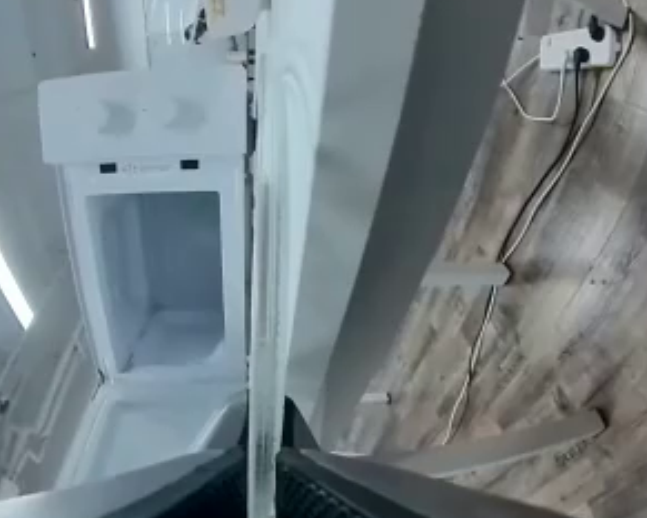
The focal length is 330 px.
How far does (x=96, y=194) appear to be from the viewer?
35.5cm

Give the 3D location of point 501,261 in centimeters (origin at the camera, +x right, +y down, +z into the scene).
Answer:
(54.7, 0.0, 100.0)

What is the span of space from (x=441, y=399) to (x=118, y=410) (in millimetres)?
1209

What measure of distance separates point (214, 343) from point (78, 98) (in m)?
0.450

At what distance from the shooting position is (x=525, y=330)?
0.883 metres

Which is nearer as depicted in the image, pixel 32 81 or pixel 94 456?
pixel 94 456

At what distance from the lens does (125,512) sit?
0.169 feet

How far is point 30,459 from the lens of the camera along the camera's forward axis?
1981mm

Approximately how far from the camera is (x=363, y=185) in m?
0.102

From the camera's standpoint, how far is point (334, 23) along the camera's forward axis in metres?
0.071

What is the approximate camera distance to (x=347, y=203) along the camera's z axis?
0.110 m

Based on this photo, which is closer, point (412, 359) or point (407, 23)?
point (407, 23)

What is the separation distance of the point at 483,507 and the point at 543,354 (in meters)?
0.947

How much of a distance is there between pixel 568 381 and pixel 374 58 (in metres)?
0.938

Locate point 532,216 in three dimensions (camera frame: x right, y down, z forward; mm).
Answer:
(576, -122, 877)

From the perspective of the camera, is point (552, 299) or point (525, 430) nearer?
point (525, 430)

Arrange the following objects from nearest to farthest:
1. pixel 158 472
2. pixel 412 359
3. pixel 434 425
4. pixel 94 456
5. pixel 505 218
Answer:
pixel 158 472 < pixel 94 456 < pixel 505 218 < pixel 434 425 < pixel 412 359

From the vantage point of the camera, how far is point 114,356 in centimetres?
42.5

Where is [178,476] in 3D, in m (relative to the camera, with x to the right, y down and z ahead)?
(-0.035, 0.056, 0.069)

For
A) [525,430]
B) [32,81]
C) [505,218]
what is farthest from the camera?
[32,81]

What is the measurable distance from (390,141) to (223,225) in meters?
0.346

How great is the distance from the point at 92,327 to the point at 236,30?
0.419 m

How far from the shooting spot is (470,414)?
3.536ft
